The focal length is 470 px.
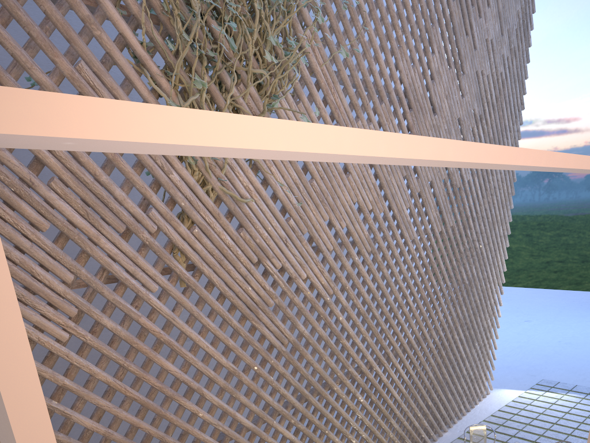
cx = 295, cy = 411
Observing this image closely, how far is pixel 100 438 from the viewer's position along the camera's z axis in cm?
317

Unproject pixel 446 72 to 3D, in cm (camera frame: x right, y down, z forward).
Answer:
(94, -210, 294)

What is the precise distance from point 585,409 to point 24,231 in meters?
4.78

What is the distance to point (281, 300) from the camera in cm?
217

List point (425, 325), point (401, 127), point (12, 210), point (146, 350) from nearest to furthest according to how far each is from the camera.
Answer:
point (12, 210) → point (146, 350) → point (401, 127) → point (425, 325)

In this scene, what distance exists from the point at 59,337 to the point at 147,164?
63 centimetres

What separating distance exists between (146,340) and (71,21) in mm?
1747

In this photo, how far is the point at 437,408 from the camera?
4.14 m

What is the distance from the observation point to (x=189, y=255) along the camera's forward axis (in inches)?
68.3

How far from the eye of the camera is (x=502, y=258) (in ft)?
14.7

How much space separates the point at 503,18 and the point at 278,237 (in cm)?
293

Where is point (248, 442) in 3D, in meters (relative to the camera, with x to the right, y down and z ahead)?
(-0.21, 0.14, 2.20)

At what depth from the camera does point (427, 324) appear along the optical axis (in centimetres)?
348

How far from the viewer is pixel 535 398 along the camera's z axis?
4.84 m

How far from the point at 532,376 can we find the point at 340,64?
4.34 meters

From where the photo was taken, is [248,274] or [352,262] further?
[352,262]

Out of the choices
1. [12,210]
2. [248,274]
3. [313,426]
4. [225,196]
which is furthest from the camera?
[313,426]

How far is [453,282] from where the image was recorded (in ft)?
12.1

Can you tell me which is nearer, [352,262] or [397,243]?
[352,262]

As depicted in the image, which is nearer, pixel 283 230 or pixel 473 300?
pixel 283 230

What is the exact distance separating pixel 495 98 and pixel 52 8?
3421mm

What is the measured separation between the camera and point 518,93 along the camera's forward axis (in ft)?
12.9

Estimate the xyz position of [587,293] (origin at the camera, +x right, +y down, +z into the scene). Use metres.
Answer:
(6.18, -2.50, 10.02)
